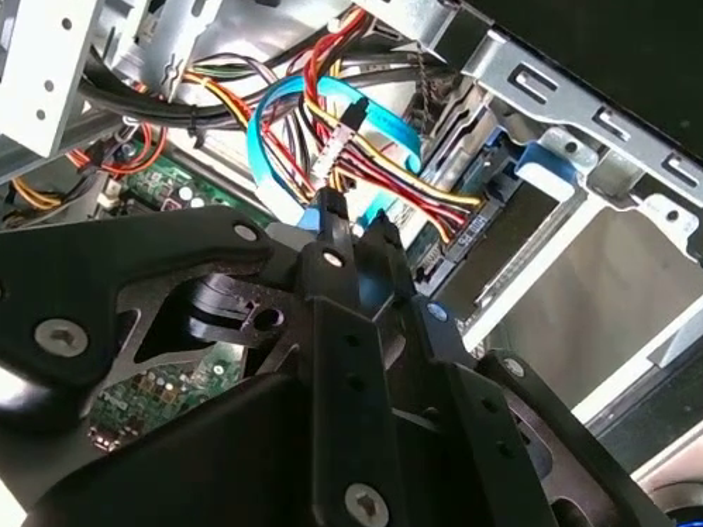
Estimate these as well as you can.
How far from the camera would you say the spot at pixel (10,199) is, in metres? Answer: Approximately 0.356 metres.
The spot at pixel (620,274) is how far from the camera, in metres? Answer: Its depth is about 0.247 metres.
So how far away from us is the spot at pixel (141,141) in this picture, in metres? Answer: It's 0.321 metres away.
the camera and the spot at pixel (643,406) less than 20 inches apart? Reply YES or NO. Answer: YES.
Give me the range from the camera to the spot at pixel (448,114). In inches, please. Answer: About 10.2 inches from the camera.
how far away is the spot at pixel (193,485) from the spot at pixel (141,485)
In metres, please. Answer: Around 0.006 metres.
